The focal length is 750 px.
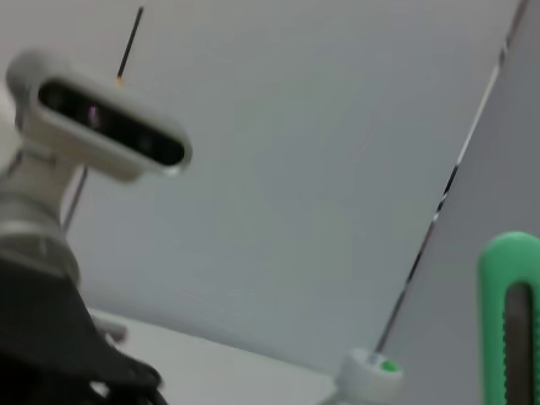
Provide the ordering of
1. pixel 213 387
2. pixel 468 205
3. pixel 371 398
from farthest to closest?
pixel 468 205, pixel 213 387, pixel 371 398

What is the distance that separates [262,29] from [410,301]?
367 mm

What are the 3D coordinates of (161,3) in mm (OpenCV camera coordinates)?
(-113, -209, 804)

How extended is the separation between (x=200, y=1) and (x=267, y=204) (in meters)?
0.234

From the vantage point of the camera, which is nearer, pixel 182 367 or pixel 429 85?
pixel 182 367

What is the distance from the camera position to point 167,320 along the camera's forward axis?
34.66 inches

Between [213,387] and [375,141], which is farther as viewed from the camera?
[375,141]

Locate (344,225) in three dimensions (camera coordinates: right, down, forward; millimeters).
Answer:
(89, 27, 895)

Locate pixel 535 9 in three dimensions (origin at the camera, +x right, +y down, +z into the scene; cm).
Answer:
(30.8, -22.5, 86.2)

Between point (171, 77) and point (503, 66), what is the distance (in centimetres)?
39.1

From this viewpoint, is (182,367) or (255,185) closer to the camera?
(182,367)

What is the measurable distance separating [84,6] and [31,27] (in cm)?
5.7

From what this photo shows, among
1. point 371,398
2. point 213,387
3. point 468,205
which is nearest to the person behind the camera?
point 371,398

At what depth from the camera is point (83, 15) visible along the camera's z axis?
792 millimetres

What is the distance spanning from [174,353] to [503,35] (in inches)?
20.88

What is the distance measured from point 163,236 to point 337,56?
0.934 ft

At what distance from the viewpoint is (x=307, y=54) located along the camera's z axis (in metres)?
0.844

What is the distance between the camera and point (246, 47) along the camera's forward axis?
83.0cm

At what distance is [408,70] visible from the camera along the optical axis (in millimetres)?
871

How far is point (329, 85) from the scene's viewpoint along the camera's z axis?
856 mm

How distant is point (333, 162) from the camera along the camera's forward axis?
87.6 cm

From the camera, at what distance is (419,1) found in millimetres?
857

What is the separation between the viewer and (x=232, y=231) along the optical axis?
34.32 inches
